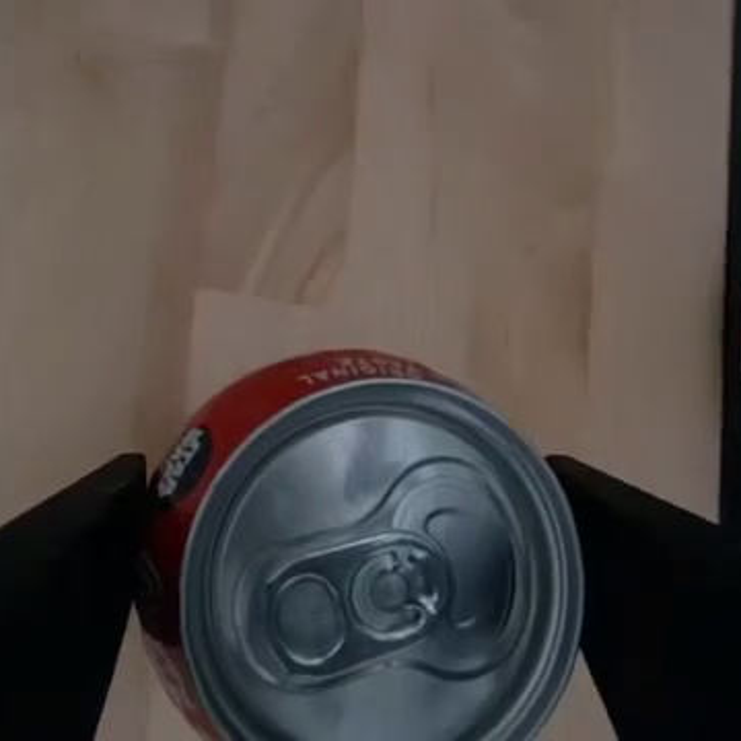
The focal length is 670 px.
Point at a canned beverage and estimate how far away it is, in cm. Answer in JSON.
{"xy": [357, 606], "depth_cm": 8.6}
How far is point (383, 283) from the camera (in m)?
0.22
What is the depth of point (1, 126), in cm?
19.9
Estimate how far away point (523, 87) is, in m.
0.24
